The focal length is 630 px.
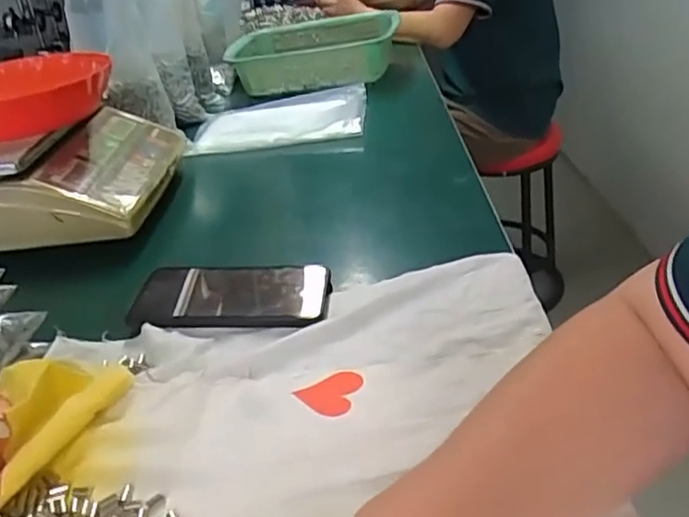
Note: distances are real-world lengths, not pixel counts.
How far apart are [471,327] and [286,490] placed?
0.188m

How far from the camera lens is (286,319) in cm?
49.7

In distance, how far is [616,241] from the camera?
1718mm

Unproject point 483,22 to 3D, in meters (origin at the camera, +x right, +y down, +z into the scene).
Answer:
(0.282, -0.477, 1.289)

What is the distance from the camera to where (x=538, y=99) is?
156.9cm

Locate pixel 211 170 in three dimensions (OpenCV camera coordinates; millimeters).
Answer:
(-183, -121, 872)

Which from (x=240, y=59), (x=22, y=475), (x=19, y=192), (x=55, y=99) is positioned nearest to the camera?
(x=22, y=475)

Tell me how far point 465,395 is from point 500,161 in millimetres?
1165

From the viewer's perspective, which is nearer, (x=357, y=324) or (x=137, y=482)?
(x=137, y=482)

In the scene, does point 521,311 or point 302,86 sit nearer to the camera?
point 521,311

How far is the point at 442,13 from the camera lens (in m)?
1.232

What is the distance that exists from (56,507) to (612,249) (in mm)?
1633

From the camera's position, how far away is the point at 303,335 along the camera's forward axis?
0.478 metres

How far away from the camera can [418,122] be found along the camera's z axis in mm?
1326

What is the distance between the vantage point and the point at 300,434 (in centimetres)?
40.0

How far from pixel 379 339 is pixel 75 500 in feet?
0.748

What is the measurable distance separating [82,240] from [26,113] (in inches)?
6.64

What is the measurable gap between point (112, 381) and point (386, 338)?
199 mm

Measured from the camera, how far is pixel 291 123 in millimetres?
919

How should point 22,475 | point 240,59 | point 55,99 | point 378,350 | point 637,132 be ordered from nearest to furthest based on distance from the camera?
1. point 22,475
2. point 378,350
3. point 55,99
4. point 240,59
5. point 637,132

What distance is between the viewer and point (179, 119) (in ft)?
3.225

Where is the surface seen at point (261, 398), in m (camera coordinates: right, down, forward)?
(-0.057, 0.096, 0.436)

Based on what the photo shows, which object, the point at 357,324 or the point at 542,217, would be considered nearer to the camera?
the point at 357,324
